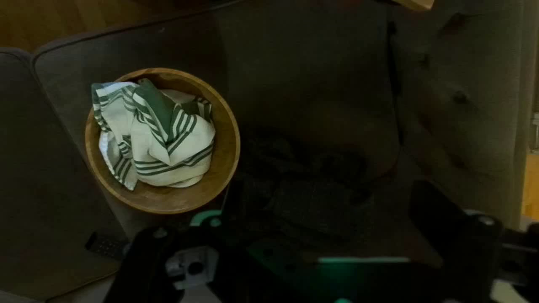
1. Determine the physical width of the towel located at x=154, y=121. Measure in millimeters. Roughly is fine.
roughly 218 millimeters
2. what depth is the towel located at x=154, y=121 at
Measure in millimeters. Roughly is fine.
roughly 580 millimeters
3. what's the real distance the bowl located at x=158, y=200 to the towel located at x=154, y=121
Measure in millimeters. Roughly is fine.
roughly 181 millimeters
4. How far does the camera sit from the bowl located at x=158, y=200, in millimeters? Roughly is fine.
roughly 660 millimeters
